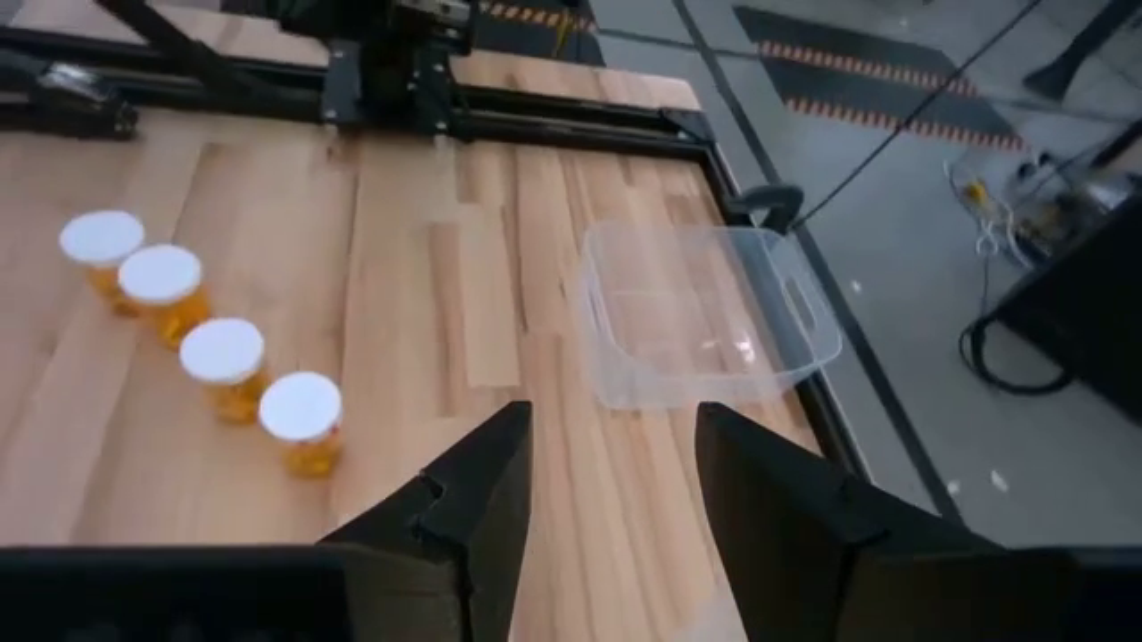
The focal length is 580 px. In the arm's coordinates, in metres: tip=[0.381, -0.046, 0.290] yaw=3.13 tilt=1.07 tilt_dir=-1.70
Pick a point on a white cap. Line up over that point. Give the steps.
White cap: at (100, 238)
Spot straight below the gripper: below the picture
Offset right in the picture ≈ -0.276 m
Offset up in the picture ≈ 0.225 m
Picture right, in the arm's axes = (cos(yaw), sin(yaw)) = (cos(3.13), sin(3.13)) = (-1.000, 0.012)
Picture up, in the arm's axes = (-sin(yaw), cos(yaw)) = (-0.012, -1.000)
Move = offset right * picture right + offset up * picture up = -0.276 * (-1.000, 0.012) + 0.225 * (-0.012, -1.000) = (0.273, -0.228) m
New position = tip + move = (0.381, -0.046) + (0.273, -0.228) = (0.654, -0.274) m
Distance to move = sqrt(0.273^2 + (-0.228)^2) = 0.356 m
Lined up already (within 0.02 m)? 0.356 >= 0.02, so no
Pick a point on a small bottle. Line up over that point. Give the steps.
Small bottle: at (223, 345)
Spot straight below the gripper: below the picture
Offset right in the picture ≈ -0.176 m
Offset up in the picture ≈ 0.157 m
Picture right, in the arm's axes = (cos(yaw), sin(yaw)) = (cos(3.13), sin(3.13)) = (-1.000, 0.012)
Picture up, in the arm's axes = (-sin(yaw), cos(yaw)) = (-0.012, -1.000)
Move = offset right * picture right + offset up * picture up = -0.176 * (-1.000, 0.012) + 0.157 * (-0.012, -1.000) = (0.174, -0.159) m
New position = tip + move = (0.381, -0.046) + (0.174, -0.159) = (0.555, -0.205) m
Distance to move = sqrt(0.174^2 + (-0.159)^2) = 0.236 m
Lined up already (within 0.02 m)? 0.236 >= 0.02, so no
